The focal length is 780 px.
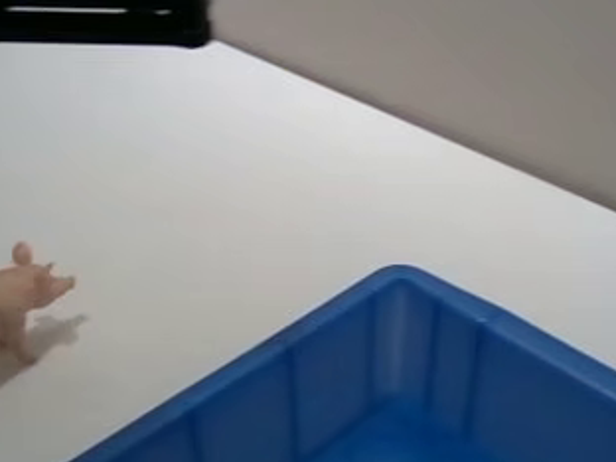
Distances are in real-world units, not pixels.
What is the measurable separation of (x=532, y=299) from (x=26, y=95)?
42.0cm

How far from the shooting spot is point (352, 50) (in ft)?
2.030

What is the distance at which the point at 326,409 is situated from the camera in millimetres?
324

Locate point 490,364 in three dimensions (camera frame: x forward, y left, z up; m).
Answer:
(0.304, -0.073, -0.053)

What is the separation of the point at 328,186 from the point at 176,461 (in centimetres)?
28.3

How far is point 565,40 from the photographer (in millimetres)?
489

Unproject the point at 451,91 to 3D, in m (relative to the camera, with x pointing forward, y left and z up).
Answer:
(0.565, -0.104, 0.099)

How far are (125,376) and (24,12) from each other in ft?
0.904

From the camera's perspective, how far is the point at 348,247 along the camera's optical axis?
0.468 m

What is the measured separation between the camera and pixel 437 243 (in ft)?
1.537

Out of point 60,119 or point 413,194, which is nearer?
point 413,194

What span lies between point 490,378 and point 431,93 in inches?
12.38

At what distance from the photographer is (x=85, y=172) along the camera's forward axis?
542mm

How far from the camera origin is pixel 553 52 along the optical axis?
49.7cm

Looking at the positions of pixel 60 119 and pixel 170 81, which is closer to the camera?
pixel 60 119

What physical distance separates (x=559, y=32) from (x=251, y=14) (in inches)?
11.50

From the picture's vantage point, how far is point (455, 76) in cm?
55.7

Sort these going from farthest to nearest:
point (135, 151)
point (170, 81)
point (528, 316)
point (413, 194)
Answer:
point (170, 81), point (135, 151), point (413, 194), point (528, 316)

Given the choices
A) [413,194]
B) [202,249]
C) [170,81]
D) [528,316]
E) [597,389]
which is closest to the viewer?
[597,389]

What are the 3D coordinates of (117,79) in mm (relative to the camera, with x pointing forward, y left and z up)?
(652, 149, 118)

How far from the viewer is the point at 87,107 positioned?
2.020ft

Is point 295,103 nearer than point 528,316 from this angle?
No

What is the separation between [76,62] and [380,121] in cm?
26.4
